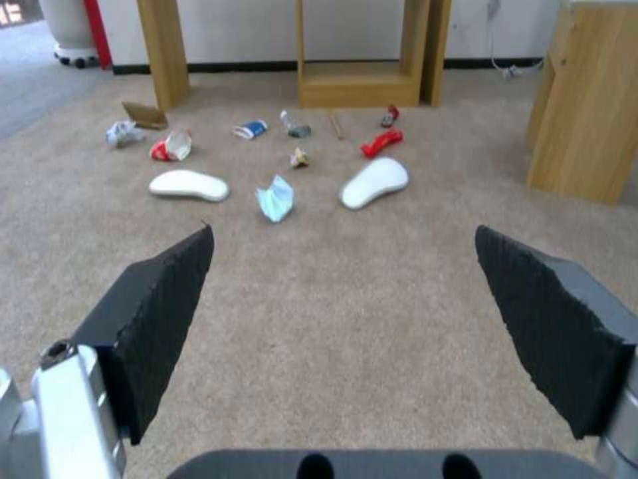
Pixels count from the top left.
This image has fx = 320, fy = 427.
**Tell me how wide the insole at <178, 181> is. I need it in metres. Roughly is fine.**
To grasp the insole at <178, 181>, the gripper must open about 0.08 metres.

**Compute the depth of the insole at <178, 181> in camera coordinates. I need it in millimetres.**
In camera coordinates, the insole at <178, 181> has a depth of 1002 millimetres.

